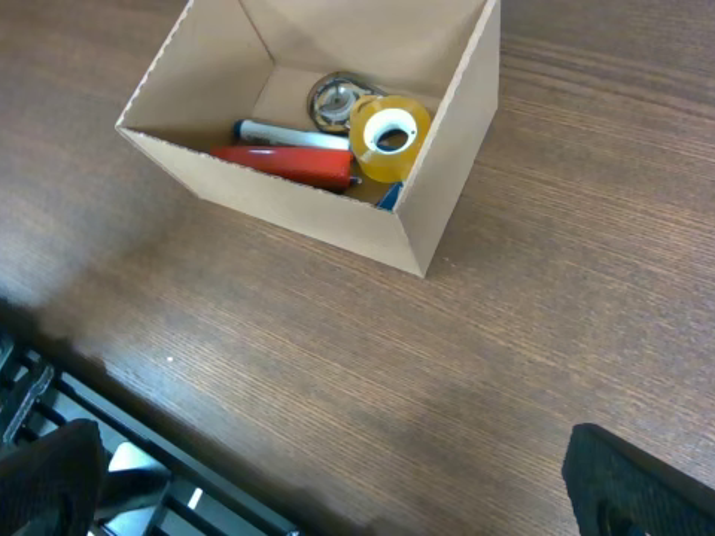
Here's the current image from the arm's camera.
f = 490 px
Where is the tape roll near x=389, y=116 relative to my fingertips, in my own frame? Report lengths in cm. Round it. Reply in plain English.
3 cm right, 3 cm up and 26 cm forward, relative to the hand.
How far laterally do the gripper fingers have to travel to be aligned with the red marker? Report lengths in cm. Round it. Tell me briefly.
Probably 2 cm left.
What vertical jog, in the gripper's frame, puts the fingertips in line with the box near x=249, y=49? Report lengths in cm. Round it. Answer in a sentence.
Moving 7 cm up aligns it.
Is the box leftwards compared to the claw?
yes
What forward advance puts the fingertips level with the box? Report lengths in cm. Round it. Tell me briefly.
About 33 cm along the axis.
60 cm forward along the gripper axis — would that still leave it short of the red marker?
no
